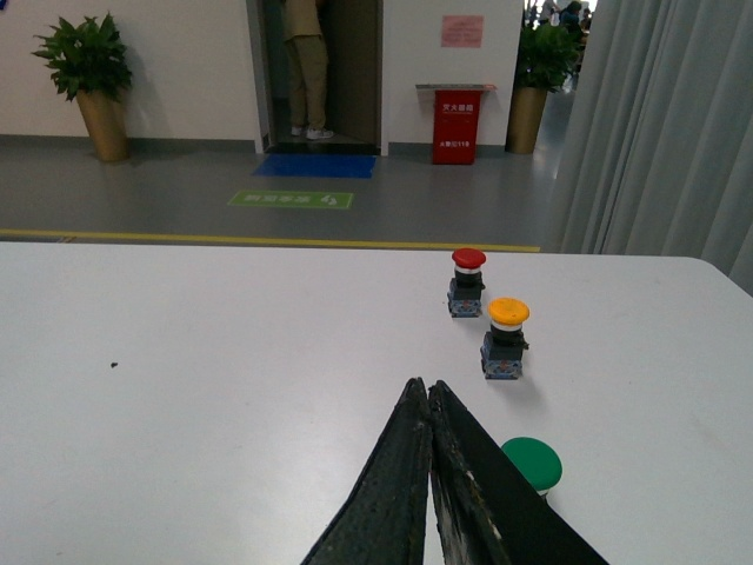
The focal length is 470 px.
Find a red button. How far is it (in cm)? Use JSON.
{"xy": [467, 283], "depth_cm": 52.4}
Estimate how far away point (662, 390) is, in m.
0.444
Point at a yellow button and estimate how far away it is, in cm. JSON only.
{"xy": [510, 337], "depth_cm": 42.6}
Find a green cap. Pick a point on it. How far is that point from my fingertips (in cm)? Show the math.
Where the fingertips would meet: pixel (414, 393), depth ≈ 10.0 cm
Green cap: pixel (532, 463), depth ≈ 28.5 cm
Ahead = object depth − fingertip depth = 28.5 − 10.0 = 18.5 cm
Right of the fingertips ≈ 8.7 cm
Down from the fingertips ≈ 8.4 cm
Distance = √(ahead² + right² + down²) = √(18.5² + 8.7² + 8.4²) = 22.1 cm
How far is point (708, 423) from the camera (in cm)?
40.9
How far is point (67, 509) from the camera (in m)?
0.337
